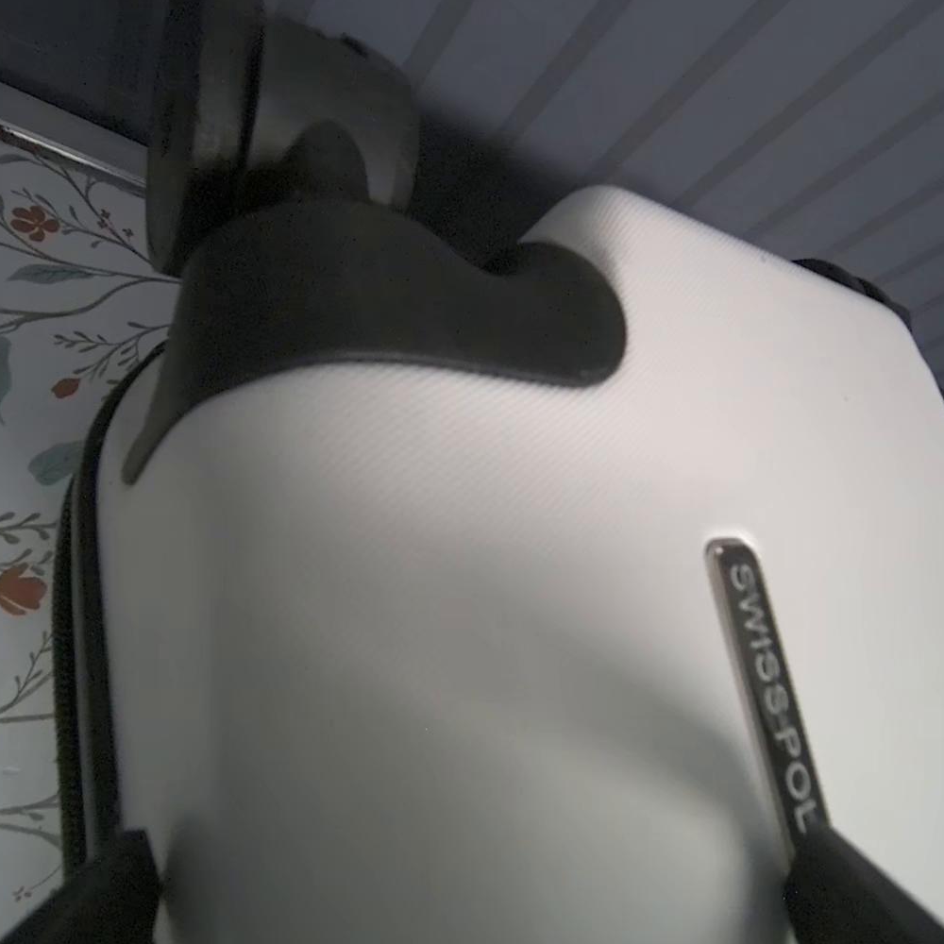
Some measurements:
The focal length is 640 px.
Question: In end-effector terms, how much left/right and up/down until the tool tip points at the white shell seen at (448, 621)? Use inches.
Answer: left: 0.1, up: 1.4

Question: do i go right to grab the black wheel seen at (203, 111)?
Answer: No.

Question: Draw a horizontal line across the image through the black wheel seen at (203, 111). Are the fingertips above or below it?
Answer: Below.

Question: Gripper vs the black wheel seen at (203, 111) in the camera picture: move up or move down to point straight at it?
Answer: up

